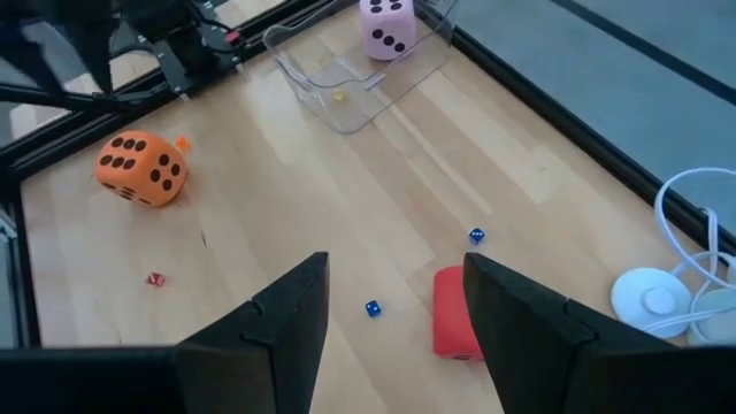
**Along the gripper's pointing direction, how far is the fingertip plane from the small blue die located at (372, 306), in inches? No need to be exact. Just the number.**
10

